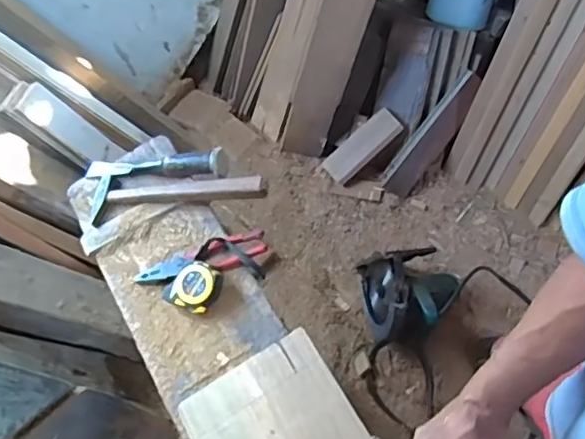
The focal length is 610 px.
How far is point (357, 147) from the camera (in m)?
1.595
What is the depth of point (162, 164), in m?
0.988
